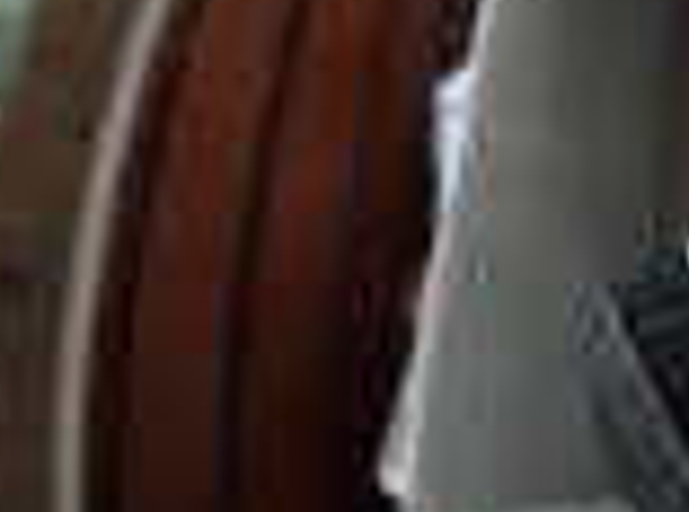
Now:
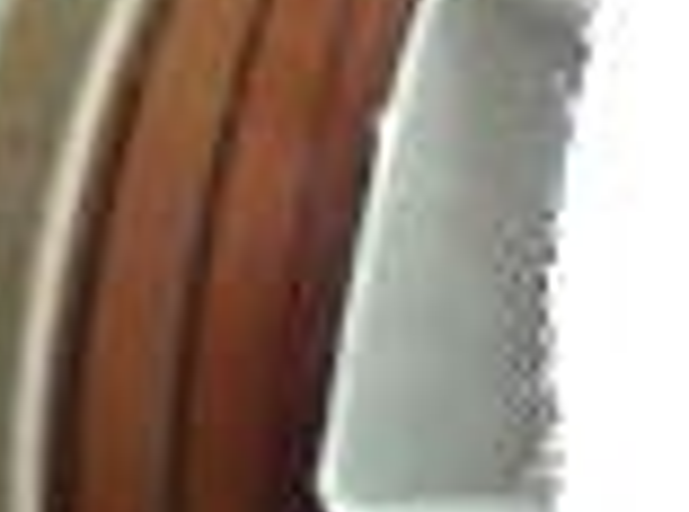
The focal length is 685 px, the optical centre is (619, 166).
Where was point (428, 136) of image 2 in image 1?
[513, 83]
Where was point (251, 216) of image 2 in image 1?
[304, 198]
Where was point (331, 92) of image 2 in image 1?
[384, 68]
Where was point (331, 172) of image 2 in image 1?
[389, 149]
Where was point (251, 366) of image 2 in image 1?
[307, 355]
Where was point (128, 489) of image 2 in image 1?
[179, 488]
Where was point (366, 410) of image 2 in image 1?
[443, 412]
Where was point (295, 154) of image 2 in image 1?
[350, 132]
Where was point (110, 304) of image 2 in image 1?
[156, 294]
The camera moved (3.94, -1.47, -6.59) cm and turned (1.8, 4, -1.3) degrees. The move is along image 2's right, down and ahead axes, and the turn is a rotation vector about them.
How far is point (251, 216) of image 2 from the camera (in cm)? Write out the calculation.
Same point in image 1: (304, 198)
Lens distortion: too large to triangulate
Estimated depth: about 105.1 cm
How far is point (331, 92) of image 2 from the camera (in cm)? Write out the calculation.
Same point in image 1: (384, 68)
Lens distortion: too large to triangulate
Estimated depth: about 122.4 cm
